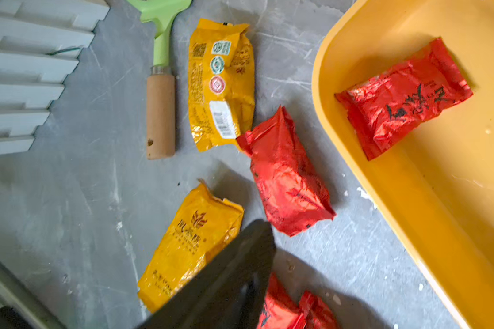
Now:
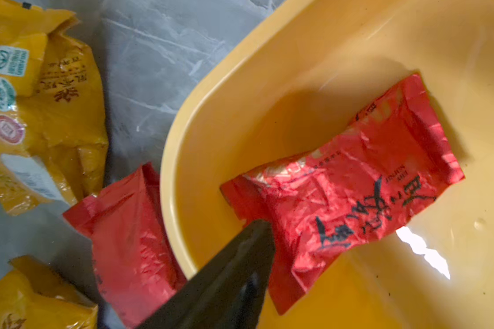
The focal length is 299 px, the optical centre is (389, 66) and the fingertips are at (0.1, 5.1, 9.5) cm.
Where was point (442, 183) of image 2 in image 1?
[458, 95]
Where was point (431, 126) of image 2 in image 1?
[450, 66]
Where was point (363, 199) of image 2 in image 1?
[411, 95]
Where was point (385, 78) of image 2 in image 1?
[420, 43]
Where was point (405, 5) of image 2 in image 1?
[428, 1]
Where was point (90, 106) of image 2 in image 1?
[249, 80]
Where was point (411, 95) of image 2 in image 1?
[436, 49]
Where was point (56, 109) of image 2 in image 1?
[237, 77]
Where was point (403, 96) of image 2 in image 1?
[432, 49]
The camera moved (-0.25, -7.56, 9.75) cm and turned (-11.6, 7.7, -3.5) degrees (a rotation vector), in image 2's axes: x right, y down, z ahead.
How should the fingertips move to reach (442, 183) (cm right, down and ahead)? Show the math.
Same point in image 1: (458, 95)
Lens distortion: small
Without the rotation = (458, 95) rotated by (11.6, -7.7, 3.5) degrees = (417, 37)
Shift in y = 37 - 183 = -146 px
Pixels from centre = 37 - 66 = -29 px
Depth = (focal length * move down - pixels from centre * move ahead) / shift = (299 * (-7.56) - (-29) * 9.75) / (-146) = (-2260.44 - (-282.75)) / (-146) = -1977.69 / (-146) = 13.5 cm
Right of the camera ≈ 2.4 cm
Down from the camera ≈ 5.0 cm
From the fingertips = (right, down, depth) - fingertips = (2.4, 5.0, 13.5) - (0.1, 5.1, 9.5) = (2.3, -0.1, 4.0) cm
Between the fingers? no
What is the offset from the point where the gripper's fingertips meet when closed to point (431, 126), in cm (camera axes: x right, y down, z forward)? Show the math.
Same point in image 1: (450, 66)
Lens distortion: small
Without the rotation = (450, 66) rotated by (11.6, -7.7, 3.5) degrees = (411, 8)
Shift in y = 8 - 126 = -118 px
Pixels from centre = 8 - 66 = -58 px
Depth = (focal length * move down - pixels from centre * move ahead) / shift = (299 * (-7.56) - (-58) * 9.75) / (-118) = (-2260.44 - (-565.5)) / (-118) = -1694.94 / (-118) = 14.4 cm
Right of the camera ≈ 2.0 cm
Down from the camera ≈ 2.7 cm
From the fingertips = (right, down, depth) - fingertips = (2.0, 2.7, 14.4) - (0.1, 5.1, 9.5) = (1.9, -2.4, 4.9) cm
Between the fingers? no
